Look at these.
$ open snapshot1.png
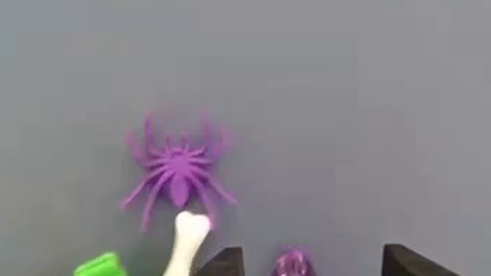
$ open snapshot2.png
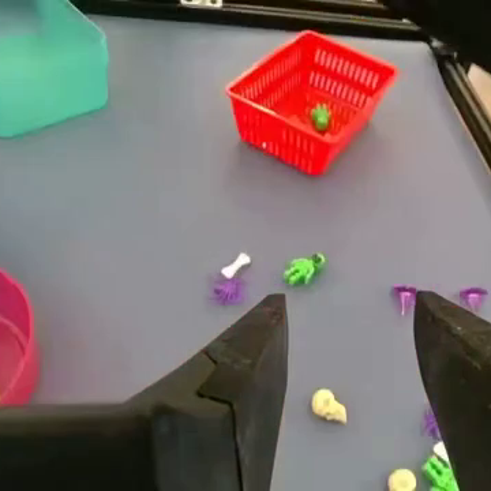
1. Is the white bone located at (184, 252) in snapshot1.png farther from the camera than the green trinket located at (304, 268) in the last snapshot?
nope
